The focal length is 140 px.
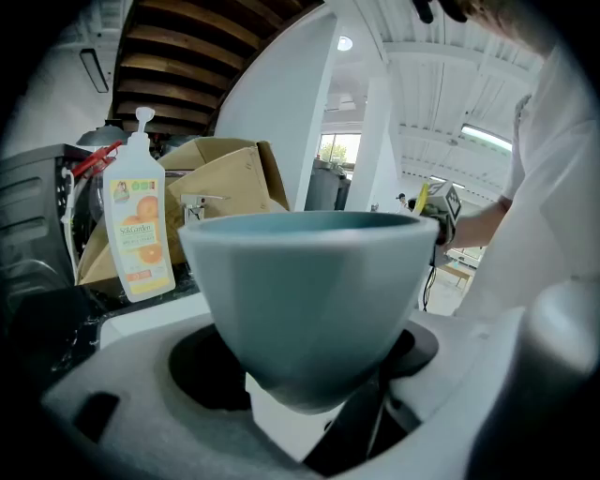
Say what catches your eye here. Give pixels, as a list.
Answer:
- cup [300, 300]

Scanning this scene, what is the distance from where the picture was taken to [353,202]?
58.57 inches

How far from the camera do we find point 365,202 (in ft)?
4.638

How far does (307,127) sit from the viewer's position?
743mm

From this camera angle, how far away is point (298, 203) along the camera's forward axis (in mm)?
905

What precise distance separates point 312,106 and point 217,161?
824 mm

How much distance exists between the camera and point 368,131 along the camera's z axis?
1.234 meters

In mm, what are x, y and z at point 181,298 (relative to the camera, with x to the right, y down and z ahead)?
(-235, 117, 212)

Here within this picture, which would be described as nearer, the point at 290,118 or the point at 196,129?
the point at 290,118

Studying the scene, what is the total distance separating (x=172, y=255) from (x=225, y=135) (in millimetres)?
1767

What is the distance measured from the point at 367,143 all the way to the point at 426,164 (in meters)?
3.836

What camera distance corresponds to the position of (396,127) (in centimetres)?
209.9

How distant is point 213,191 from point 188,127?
86.83 inches

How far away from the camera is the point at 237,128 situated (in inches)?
46.14

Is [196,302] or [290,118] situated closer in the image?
[196,302]

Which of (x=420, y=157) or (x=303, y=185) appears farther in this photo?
(x=420, y=157)

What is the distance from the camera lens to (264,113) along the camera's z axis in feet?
3.034

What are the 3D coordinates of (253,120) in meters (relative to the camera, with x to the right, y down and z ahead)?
(-0.442, -1.052, 1.011)
